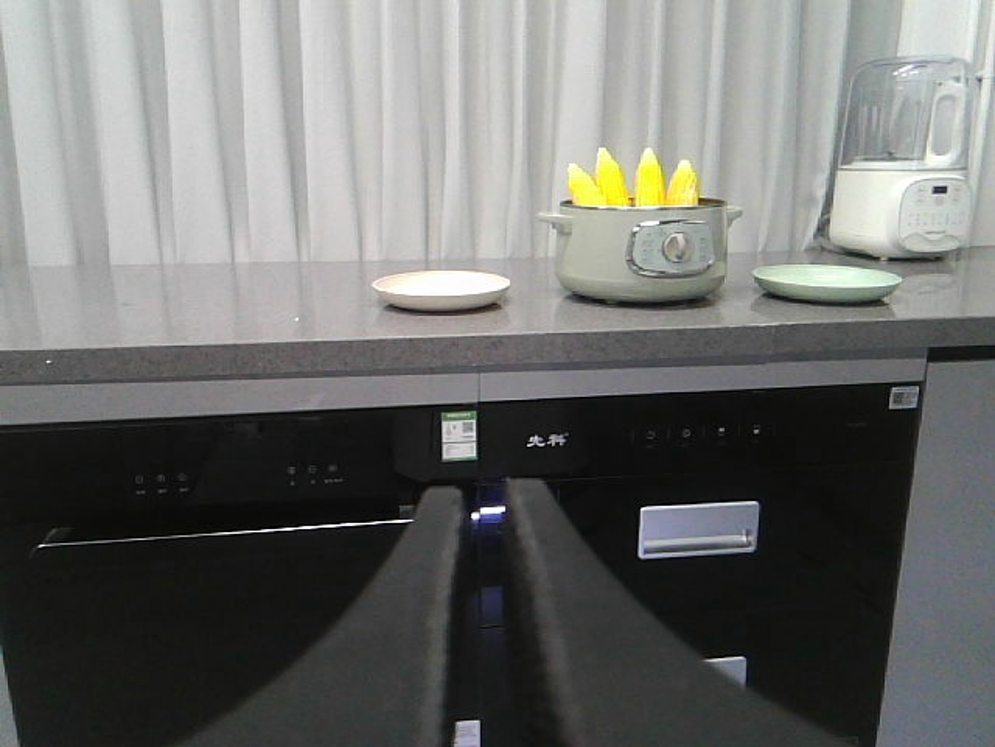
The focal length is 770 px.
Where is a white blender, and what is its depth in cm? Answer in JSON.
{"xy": [902, 156], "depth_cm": 148.8}
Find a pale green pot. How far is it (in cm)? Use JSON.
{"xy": [641, 257], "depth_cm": 101.6}
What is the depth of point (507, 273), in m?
1.34
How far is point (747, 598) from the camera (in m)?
1.07
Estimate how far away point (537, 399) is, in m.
0.96
